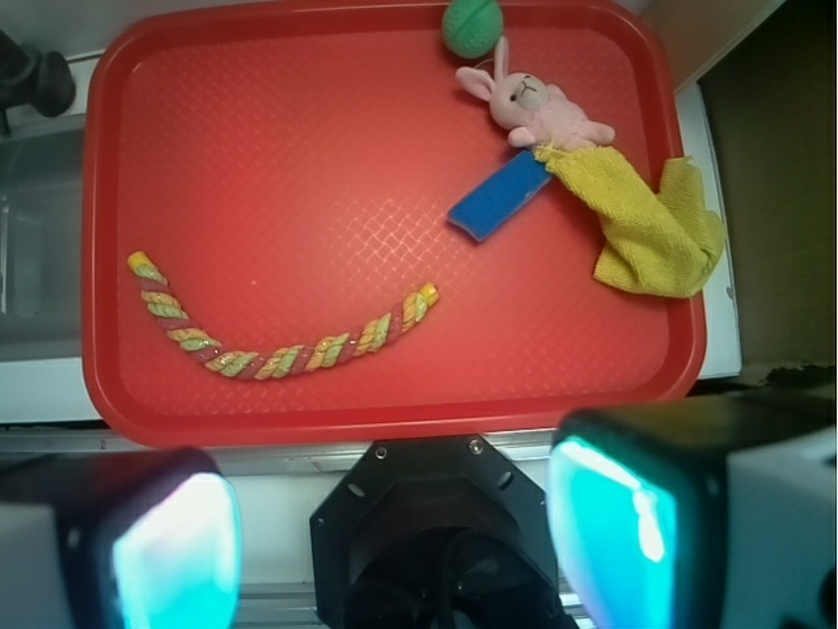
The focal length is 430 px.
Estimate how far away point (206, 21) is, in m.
0.290
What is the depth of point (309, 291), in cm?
29.0
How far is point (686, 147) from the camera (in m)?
0.303
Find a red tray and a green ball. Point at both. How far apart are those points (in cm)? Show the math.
Red tray: at (393, 412), depth ≈ 28.2 cm
Green ball: at (472, 25), depth ≈ 27.4 cm
Gap across the image ≈ 25.9 cm
Depth gap = 28.2 - 27.4 = 0.8 cm
Distance = sqrt(gap across the image^2 + depth gap^2) = sqrt(25.9^2 + 0.8^2) = 25.9 cm
